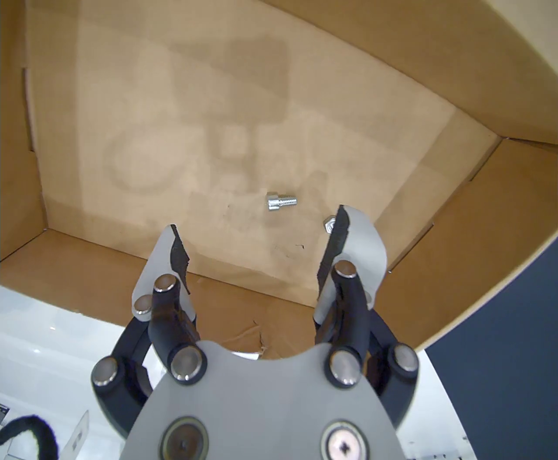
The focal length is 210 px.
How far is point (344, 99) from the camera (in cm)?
12.1
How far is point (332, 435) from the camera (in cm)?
4.4
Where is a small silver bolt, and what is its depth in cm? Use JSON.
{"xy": [282, 203], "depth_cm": 15.1}
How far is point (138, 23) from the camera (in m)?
0.106
